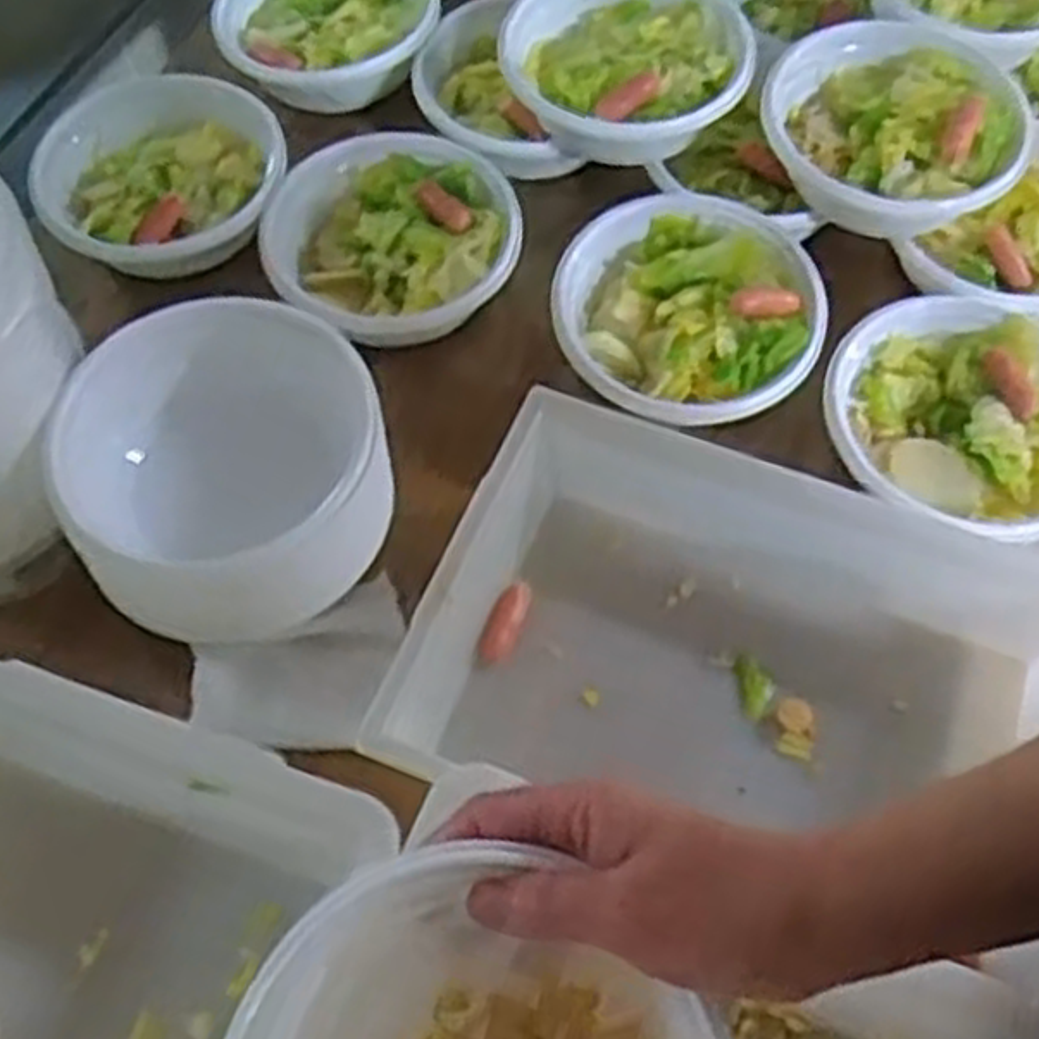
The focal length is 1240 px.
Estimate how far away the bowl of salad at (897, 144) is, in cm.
78.9
